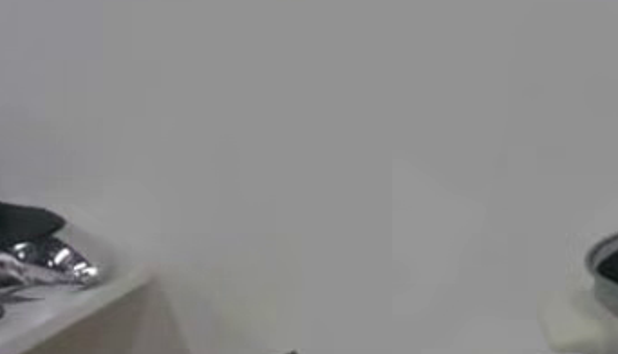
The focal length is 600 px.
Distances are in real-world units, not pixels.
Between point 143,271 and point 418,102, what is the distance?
380mm

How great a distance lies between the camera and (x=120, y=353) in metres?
0.74

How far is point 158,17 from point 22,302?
13.39 inches

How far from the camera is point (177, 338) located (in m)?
0.73

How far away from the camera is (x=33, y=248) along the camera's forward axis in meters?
0.69

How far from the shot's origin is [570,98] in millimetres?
635

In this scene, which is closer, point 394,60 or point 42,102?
point 394,60

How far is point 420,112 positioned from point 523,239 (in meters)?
0.19

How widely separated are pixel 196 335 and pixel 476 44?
18.50 inches

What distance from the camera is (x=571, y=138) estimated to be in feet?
2.08

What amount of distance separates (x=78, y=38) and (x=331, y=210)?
351 mm

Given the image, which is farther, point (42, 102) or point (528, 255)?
point (42, 102)

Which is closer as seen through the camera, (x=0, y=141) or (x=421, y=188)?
(x=421, y=188)

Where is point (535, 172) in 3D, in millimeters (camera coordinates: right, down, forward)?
(256, -6, 644)

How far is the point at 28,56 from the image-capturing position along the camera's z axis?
2.467 ft

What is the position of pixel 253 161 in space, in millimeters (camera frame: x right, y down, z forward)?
(-61, -16, 703)

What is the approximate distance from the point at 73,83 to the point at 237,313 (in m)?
0.33

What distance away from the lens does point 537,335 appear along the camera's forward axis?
2.138 feet

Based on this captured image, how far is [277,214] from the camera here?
70.1 centimetres

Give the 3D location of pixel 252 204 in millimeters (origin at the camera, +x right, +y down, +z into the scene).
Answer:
(-63, 34, 706)

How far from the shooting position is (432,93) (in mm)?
663
